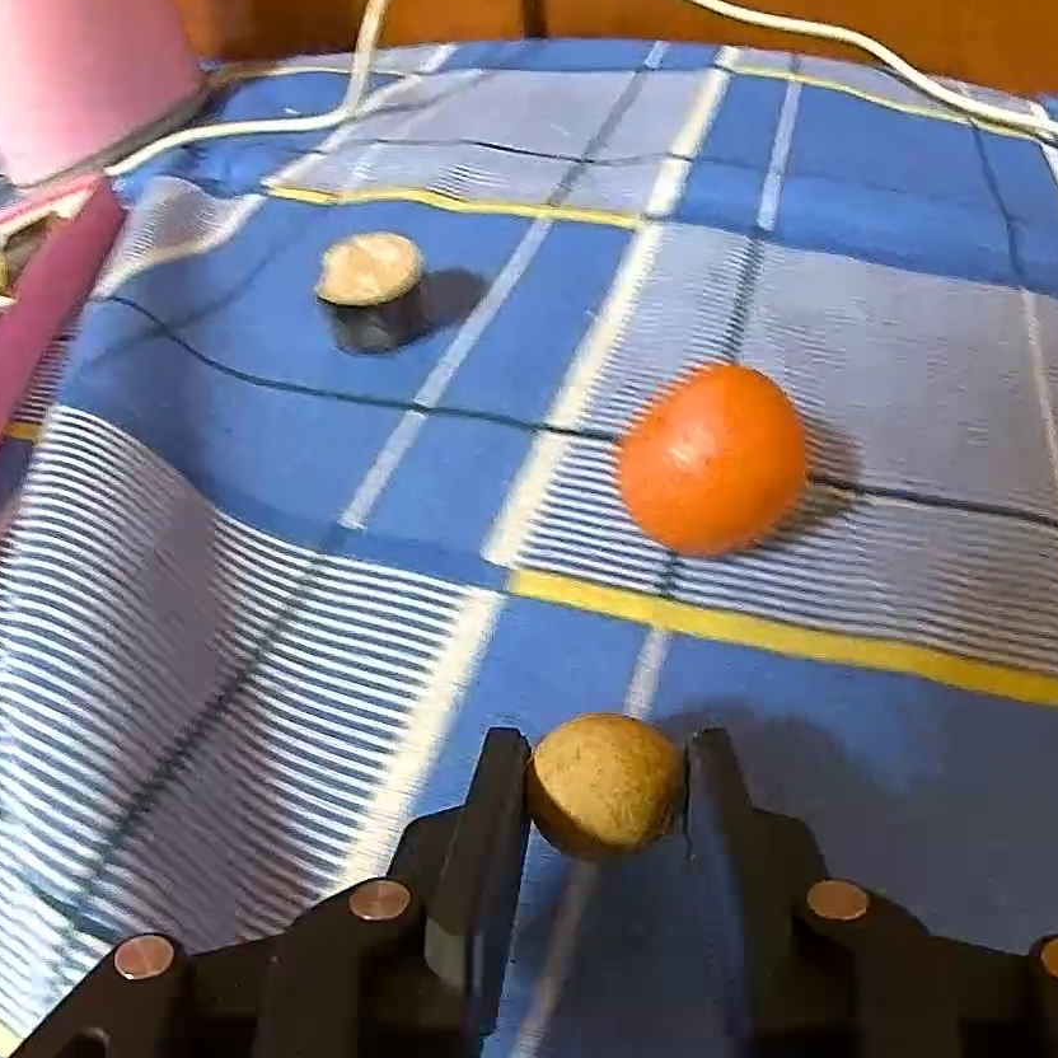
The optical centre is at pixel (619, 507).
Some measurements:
What translation vector, in mm, points from the camera to the pink electric kettle? Axes: x right, y down, z forward.
(-296, -275, 287)
